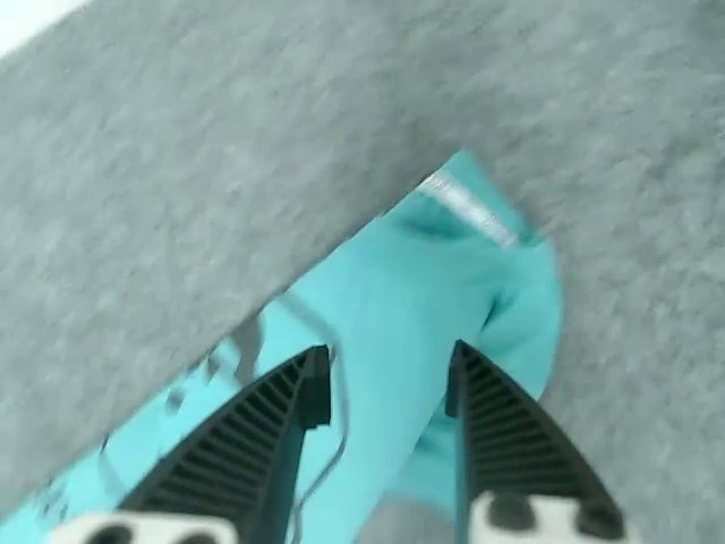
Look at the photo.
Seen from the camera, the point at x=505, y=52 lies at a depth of 26.8 centimetres.
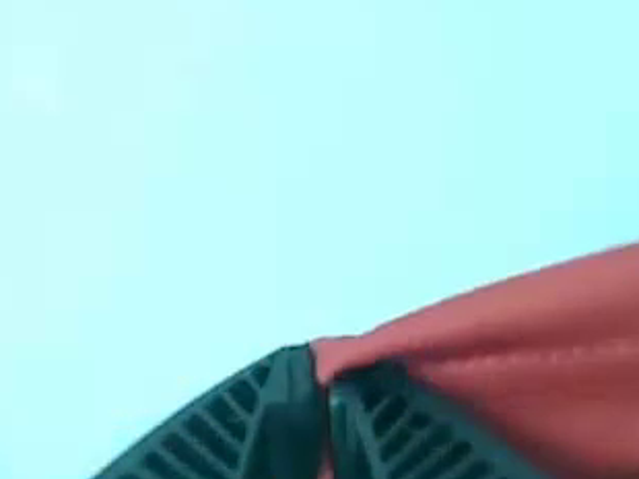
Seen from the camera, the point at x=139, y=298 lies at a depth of 53.3 centimetres.
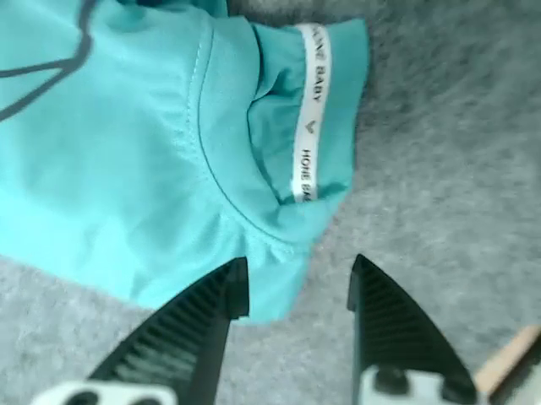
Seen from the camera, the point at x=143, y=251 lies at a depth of 15.2 centimetres.
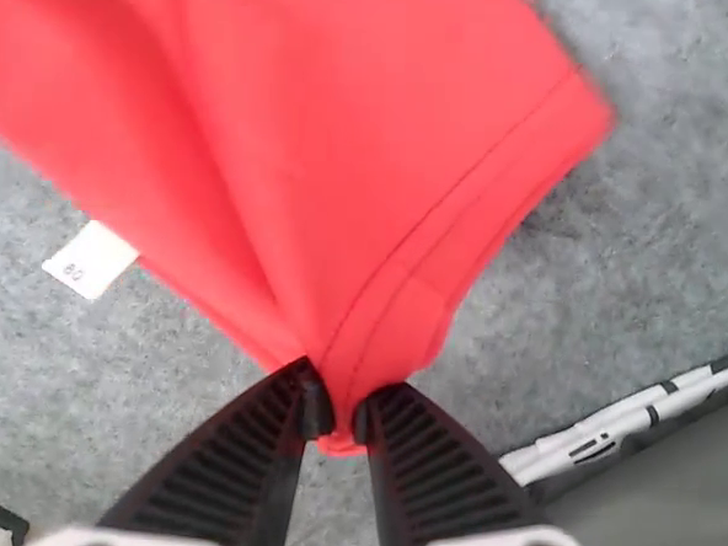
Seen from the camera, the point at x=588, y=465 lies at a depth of 21.8 centimetres.
